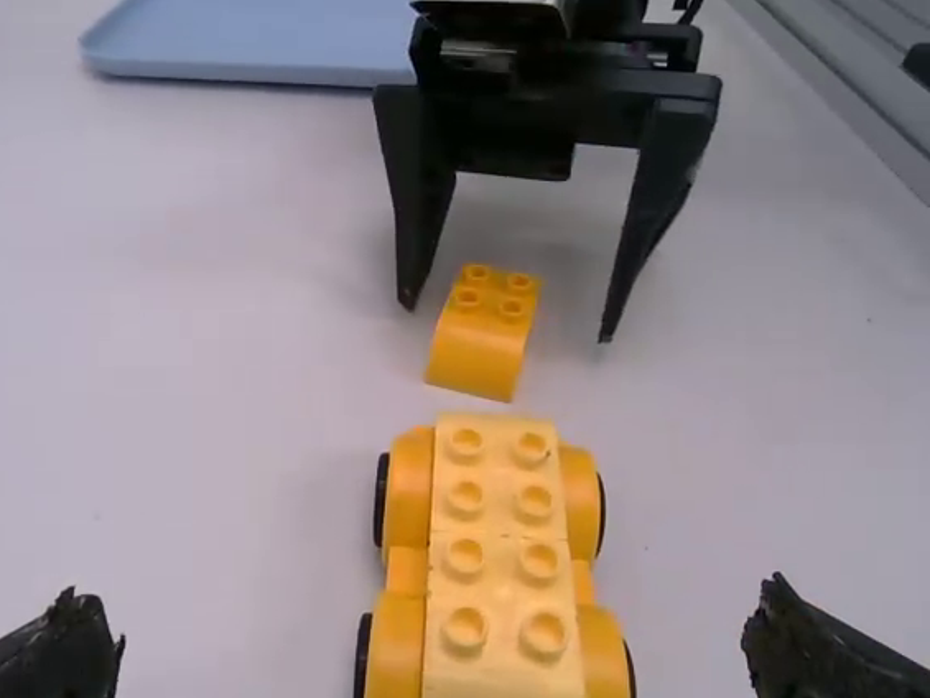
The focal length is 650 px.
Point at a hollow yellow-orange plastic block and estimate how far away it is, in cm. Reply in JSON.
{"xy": [489, 310], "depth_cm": 22.9}
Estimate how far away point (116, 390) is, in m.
0.224
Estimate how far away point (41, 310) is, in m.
0.251
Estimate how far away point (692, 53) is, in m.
0.215
